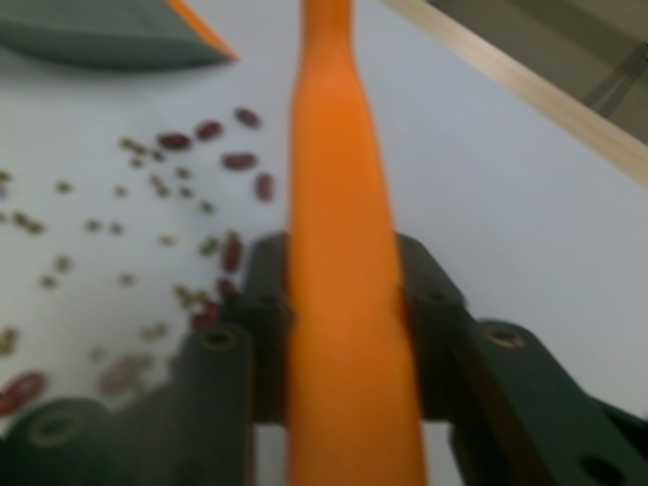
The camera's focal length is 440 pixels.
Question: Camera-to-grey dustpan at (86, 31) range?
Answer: The depth is 218 millimetres.

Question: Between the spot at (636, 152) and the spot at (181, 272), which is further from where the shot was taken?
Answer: I'd go with the spot at (636, 152).

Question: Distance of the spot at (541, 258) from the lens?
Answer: The depth is 233 millimetres.

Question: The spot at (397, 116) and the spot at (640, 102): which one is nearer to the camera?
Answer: The nearer one is the spot at (397, 116).

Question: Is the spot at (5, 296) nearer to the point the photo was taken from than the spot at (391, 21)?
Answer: Yes.

